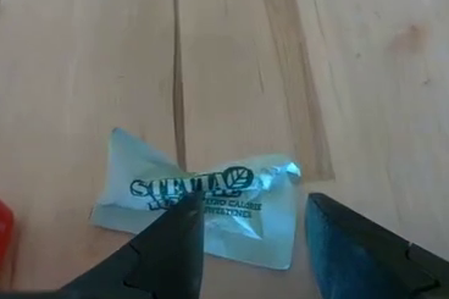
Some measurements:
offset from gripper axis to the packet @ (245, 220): 0.3 centimeters left, then 0.3 centimeters down
